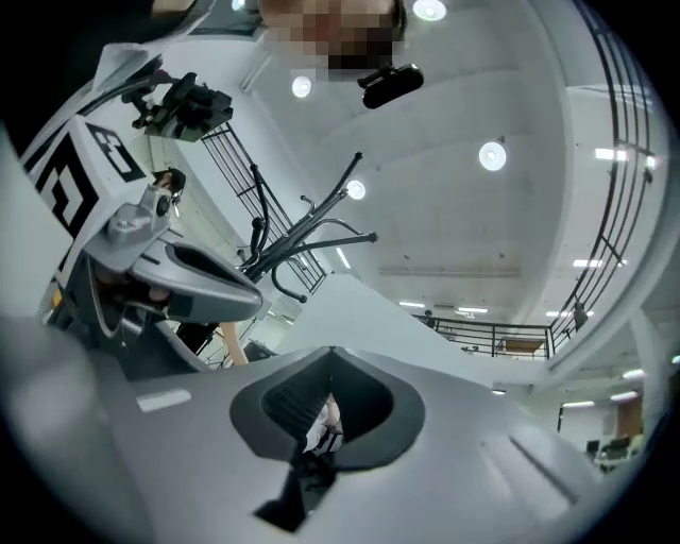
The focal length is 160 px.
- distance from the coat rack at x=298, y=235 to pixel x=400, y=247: 5.35 metres
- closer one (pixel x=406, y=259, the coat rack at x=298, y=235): the coat rack at x=298, y=235
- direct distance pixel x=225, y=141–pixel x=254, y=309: 4.86 metres
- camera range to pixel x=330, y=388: 0.09 metres
